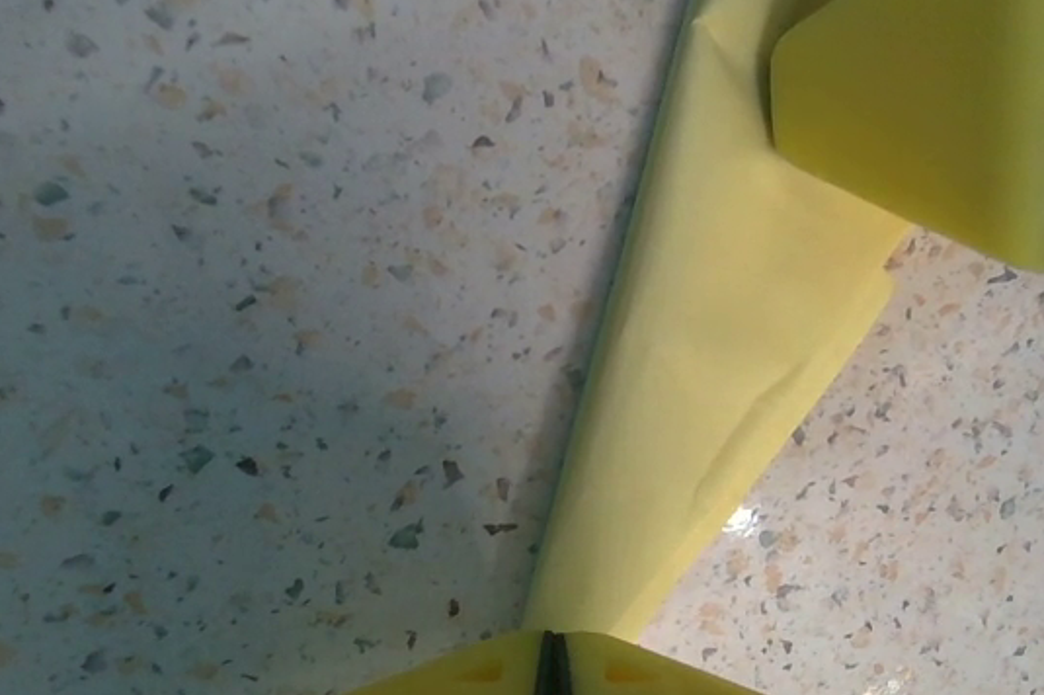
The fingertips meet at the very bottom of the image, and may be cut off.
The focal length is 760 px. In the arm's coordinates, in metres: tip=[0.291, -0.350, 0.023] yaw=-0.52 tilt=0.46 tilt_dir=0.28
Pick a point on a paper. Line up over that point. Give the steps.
Paper: pixel (721, 354)
Going straight down, the gripper lands at: (530, 632)
Offset right in the image ≈ 0.026 m
Offset up in the image ≈ 0.038 m
Image right, in the arm's axes = (cos(yaw), sin(yaw)) = (cos(-0.52), sin(-0.52)) = (0.868, -0.497)
Image up, in the arm's axes = (-sin(yaw), cos(yaw)) = (0.497, 0.868)
Move = offset right × image right + offset up × image up = 0.026 × (0.868, -0.497) + 0.038 × (0.497, 0.868) = (0.041, 0.020) m
New position = tip + move = (0.291, -0.350) + (0.041, 0.020) = (0.332, -0.330) m
Distance to move = √(0.041² + 0.020²) = 0.046 m
Already lined up (within 0.02 m)? 0.046 ≥ 0.02, so no
